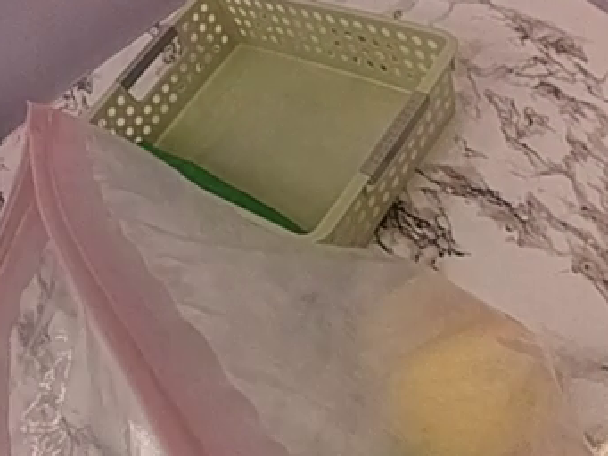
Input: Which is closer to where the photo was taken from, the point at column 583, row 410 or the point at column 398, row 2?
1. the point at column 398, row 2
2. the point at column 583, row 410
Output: 2
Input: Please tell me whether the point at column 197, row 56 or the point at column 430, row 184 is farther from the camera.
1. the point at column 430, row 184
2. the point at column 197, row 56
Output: 2
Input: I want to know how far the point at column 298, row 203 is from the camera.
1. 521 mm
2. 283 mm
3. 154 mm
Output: 1
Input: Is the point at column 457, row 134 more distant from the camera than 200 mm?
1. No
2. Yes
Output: 2
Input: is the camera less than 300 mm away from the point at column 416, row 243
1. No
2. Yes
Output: 1
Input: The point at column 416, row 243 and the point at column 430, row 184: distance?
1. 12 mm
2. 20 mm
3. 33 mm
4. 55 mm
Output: 4
